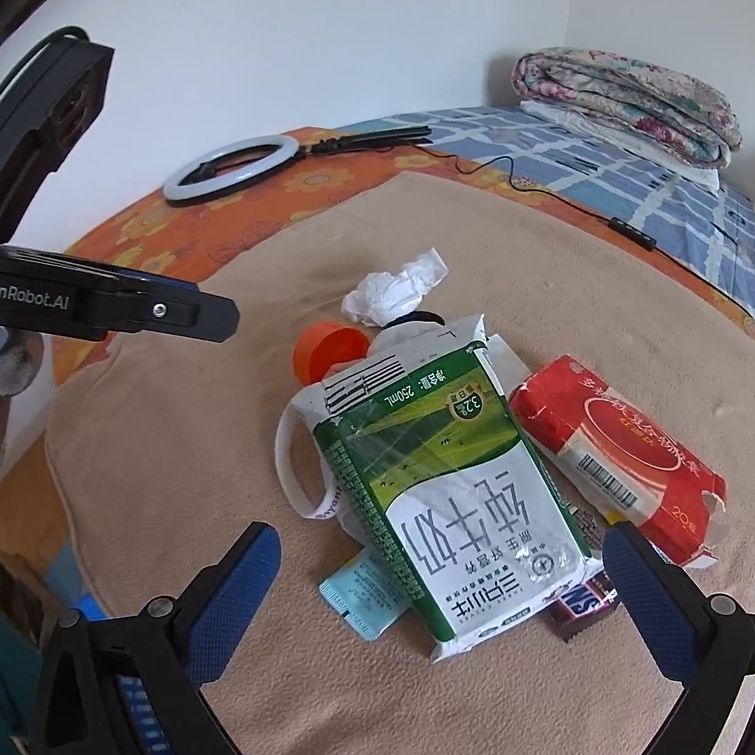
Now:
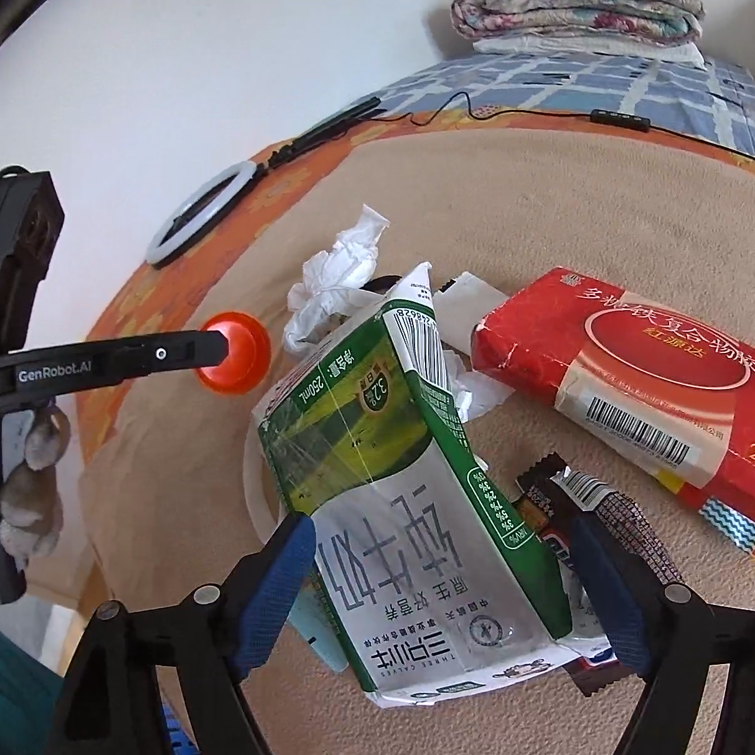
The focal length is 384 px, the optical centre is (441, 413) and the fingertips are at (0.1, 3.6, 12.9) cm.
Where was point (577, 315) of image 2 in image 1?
[580, 396]
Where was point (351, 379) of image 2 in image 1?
[442, 393]
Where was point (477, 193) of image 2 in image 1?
[508, 265]
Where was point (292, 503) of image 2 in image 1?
[373, 490]
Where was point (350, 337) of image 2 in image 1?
[440, 360]
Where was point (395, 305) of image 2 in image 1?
[480, 345]
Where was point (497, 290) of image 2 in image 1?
[516, 355]
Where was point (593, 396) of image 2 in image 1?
[586, 453]
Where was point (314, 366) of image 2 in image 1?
[400, 376]
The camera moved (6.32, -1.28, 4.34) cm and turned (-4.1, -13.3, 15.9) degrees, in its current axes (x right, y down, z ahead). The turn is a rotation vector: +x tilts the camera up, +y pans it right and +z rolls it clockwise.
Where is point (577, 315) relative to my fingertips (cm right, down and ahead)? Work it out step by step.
Same point in image 1: (580, 396)
Lens distortion: small
With the camera's turn undone = (580, 396) rotated by (4.1, 13.3, -15.9) degrees = (677, 309)
Shift in x = 677 - 577 = 100 px
Pixels from centre = 677 - 441 = 236 px
Depth = (focal length * move right - pixels from centre * move ahead) / shift = (384 * 6.32 - 236 * 4.34) / 100 = (2426.88 - 1024.24) / 100 = 1402.64 / 100 = 14.0 cm
Right of the camera: about 5.4 cm
Down from the camera: about -3.8 cm
From the fingertips = (right, down, depth) - fingertips = (5.4, -3.8, 14.0) - (0.1, 3.6, 12.9) = (5.3, -7.4, 1.1) cm
Would the fingertips close on that exact spot? no
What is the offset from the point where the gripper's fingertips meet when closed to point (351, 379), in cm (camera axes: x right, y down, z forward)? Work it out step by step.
Same point in image 1: (442, 393)
Lens distortion: small
With the camera's turn undone = (442, 393) rotated by (4.1, 13.3, -15.9) degrees = (522, 353)
Shift in x = 522 - 351 = 171 px
Pixels from centre = 522 - 441 = 81 px
Depth = (focal length * move right - pixels from centre * move ahead) / shift = (384 * 6.32 - 81 * 4.34) / 171 = (2426.88 - 351.54) / 171 = 2075.34 / 171 = 12.1 cm
Right of the camera = (x - centre x) * depth / focal length = (351 - 441) * 12.1 / 384 = -2.8 cm
Down from the camera = (y - centre y) * depth / focal length = (379 - 413) * 12.1 / 384 = -1.1 cm
From the fingertips = (right, down, depth) - fingertips = (-2.8, -1.1, 12.1) - (0.1, 3.6, 12.9) = (-2.9, -4.7, -0.8) cm
Would the fingertips close on that exact spot? no
